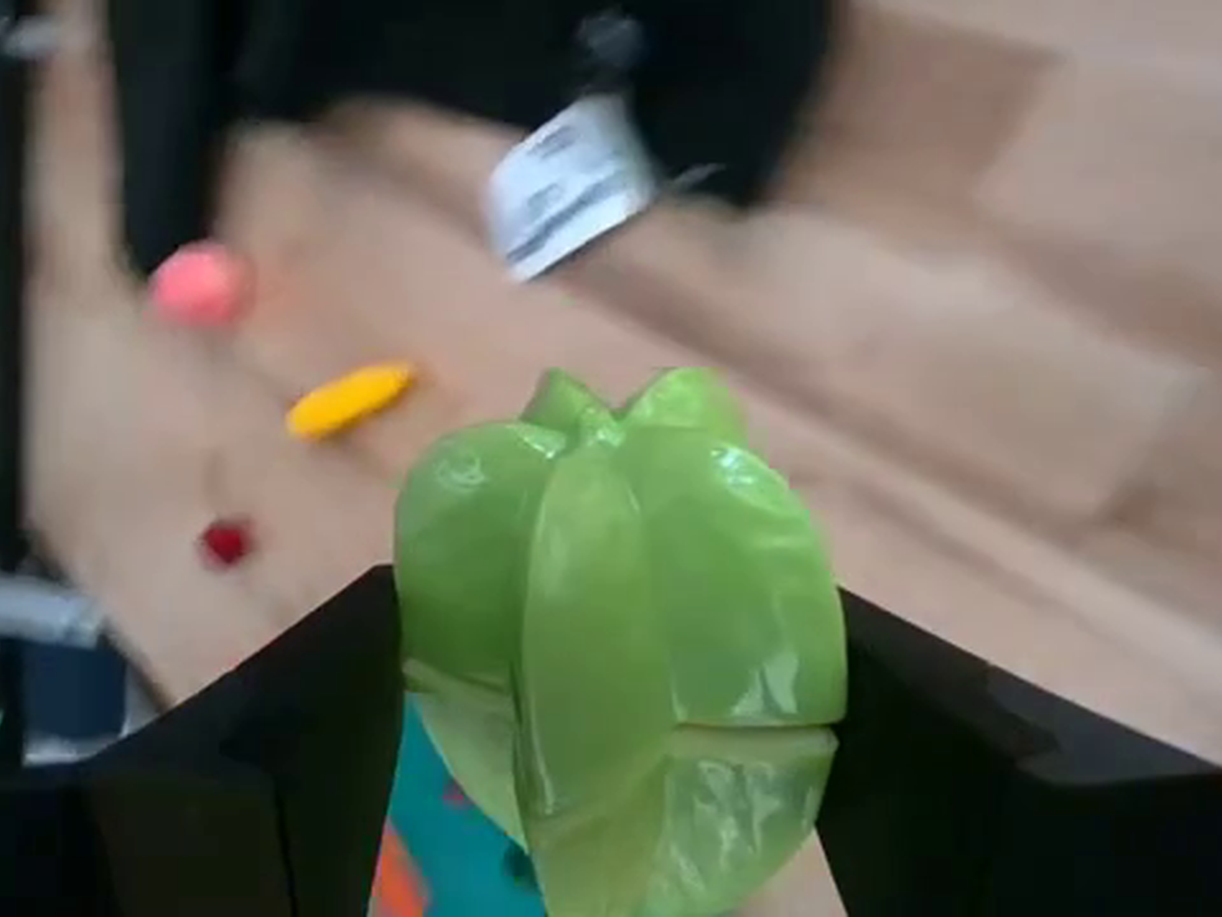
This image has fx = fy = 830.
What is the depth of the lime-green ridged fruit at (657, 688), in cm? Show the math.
Actual size ≈ 5.9 cm
Edges: (491, 423), (773, 872)
Size in the image = √((773 - 491)² + (872 - 423)²) = 530 px
Distance from the camera = focal length · actual size / size in the image = 830 · 5.9 / 530 = 9.2 cm
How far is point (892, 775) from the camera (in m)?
0.075
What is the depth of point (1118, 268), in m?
0.159
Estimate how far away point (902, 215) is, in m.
0.182
